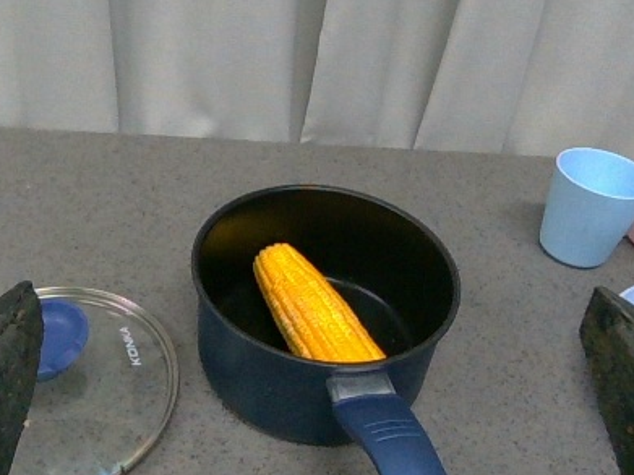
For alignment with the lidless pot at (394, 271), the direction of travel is right.
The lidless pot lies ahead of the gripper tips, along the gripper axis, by 302 millimetres.
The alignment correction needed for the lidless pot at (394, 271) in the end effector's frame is 98 millimetres right and 223 millimetres down.
